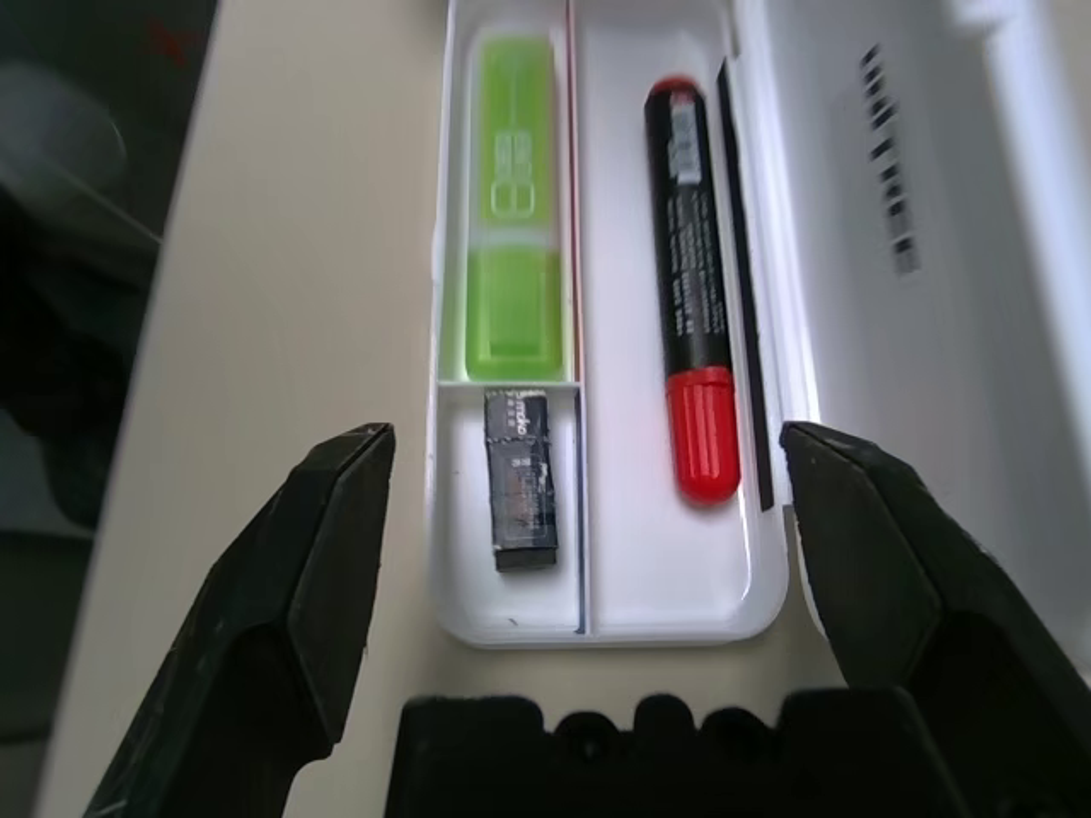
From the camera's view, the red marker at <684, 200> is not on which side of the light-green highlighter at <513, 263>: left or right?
Left
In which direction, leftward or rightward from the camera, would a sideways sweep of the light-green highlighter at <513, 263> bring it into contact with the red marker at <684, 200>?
Rightward
